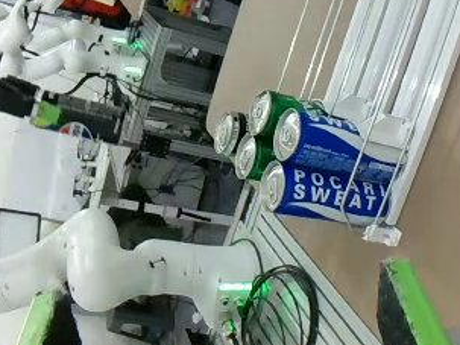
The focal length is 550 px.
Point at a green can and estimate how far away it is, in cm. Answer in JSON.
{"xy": [255, 154], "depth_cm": 59.7}
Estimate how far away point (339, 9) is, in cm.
77.2
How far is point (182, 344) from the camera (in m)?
1.306
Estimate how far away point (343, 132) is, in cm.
53.4
